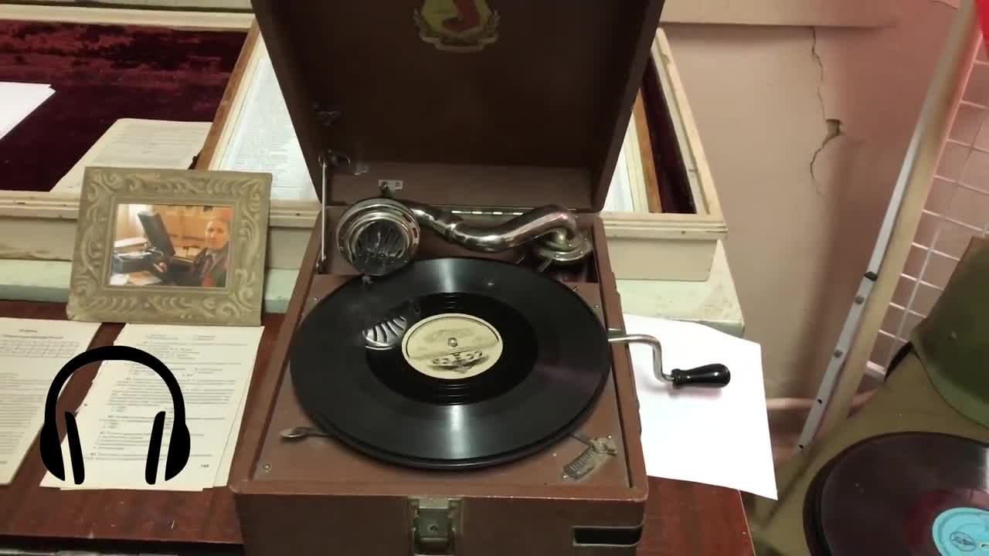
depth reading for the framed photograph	109.1cm
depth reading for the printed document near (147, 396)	102.8cm
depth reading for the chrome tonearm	99.6cm
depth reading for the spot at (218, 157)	117.9cm
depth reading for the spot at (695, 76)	151.8cm
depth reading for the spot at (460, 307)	99.8cm
